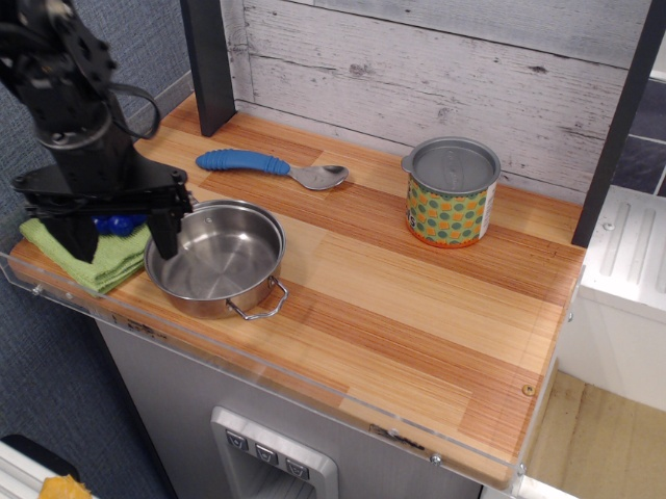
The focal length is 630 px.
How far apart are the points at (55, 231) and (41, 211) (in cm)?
1.6
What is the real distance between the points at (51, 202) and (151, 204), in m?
0.060
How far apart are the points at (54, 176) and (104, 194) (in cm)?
3.7
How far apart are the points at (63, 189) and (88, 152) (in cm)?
4.1
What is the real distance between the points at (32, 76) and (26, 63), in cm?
1.2
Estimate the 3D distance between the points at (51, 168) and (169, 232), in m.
0.079
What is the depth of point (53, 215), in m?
0.381
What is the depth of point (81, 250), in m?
0.409
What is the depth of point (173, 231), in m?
0.394
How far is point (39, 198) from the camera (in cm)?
38.3
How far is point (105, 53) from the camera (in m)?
0.338
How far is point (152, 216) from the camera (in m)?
0.382
